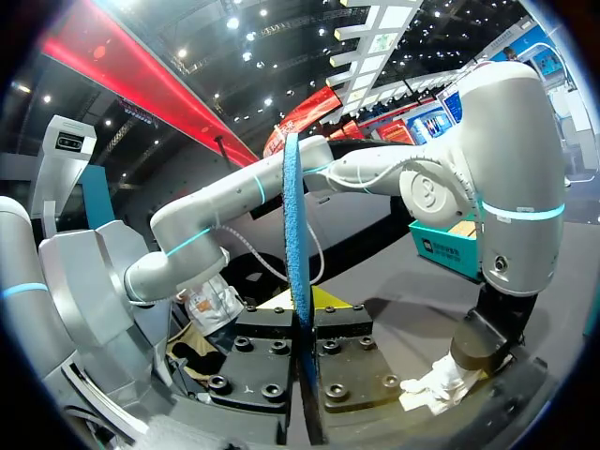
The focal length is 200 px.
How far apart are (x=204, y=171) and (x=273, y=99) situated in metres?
3.436

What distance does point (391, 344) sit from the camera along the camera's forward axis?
1.282 ft

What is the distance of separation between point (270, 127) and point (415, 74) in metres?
6.580

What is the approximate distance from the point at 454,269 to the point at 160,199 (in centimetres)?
753.9

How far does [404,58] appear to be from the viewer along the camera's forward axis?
5.131 metres

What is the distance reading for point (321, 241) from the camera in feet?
8.856

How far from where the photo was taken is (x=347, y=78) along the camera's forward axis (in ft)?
19.258

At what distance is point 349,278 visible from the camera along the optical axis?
35.59 inches

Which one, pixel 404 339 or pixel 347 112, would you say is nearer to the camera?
pixel 404 339

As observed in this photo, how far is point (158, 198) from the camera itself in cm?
559.6

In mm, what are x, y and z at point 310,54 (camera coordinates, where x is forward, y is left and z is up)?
(4685, -196, 5002)

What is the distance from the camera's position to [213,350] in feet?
5.201

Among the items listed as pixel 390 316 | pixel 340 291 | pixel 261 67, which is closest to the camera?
pixel 390 316

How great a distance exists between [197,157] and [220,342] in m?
6.403

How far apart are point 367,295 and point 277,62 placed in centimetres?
628.1

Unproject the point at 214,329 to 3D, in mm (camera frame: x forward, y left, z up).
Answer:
(1103, 619, -779)

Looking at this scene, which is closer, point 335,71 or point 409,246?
point 409,246

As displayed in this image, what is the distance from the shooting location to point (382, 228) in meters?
2.738

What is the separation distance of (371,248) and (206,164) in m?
5.774

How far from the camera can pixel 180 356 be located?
1.228 m

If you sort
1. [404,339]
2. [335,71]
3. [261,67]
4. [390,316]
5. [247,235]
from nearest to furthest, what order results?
[404,339], [390,316], [247,235], [261,67], [335,71]

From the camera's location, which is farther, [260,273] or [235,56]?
[235,56]

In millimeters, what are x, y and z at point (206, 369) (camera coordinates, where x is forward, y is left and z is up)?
(1264, 907, -1429)
